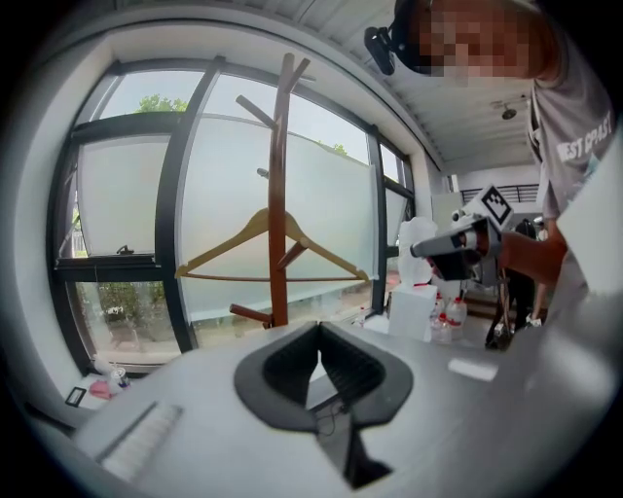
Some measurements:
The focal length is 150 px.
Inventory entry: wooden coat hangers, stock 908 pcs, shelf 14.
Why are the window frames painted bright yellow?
The window frames aren't bright yellow; they are dark.
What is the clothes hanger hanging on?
The hanger is on a brown wooden rack with pegs.
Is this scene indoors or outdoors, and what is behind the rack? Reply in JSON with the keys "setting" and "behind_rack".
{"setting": "indoors", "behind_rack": "large windows"}
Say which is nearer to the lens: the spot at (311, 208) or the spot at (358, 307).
spot at (311, 208)
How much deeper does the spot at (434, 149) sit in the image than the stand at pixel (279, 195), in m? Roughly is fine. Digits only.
1.5
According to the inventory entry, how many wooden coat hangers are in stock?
908 pcs
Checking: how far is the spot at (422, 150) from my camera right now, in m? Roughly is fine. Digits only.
1.6
